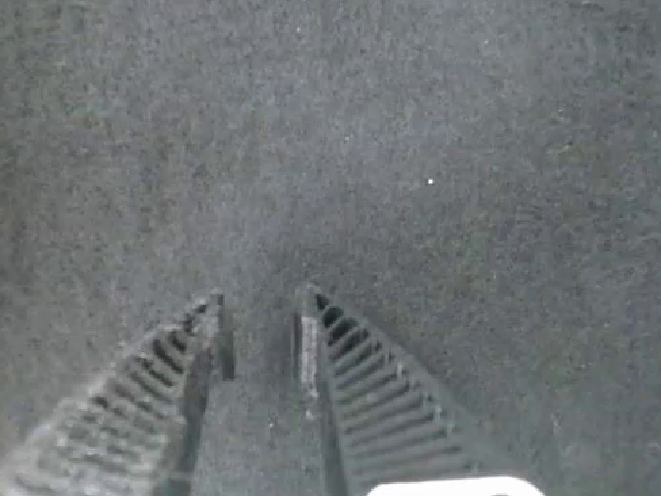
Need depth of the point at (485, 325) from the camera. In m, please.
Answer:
Close to 0.144 metres.
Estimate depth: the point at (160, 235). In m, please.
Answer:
About 0.139 metres.
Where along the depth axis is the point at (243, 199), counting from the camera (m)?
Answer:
Somewhere near 0.139 metres.
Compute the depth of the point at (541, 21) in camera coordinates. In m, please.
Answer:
0.142 metres.
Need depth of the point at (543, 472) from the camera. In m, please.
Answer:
Maybe 0.145 metres.
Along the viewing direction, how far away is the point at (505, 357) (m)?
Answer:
Roughly 0.144 metres.
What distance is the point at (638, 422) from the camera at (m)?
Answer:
0.146 metres from the camera.
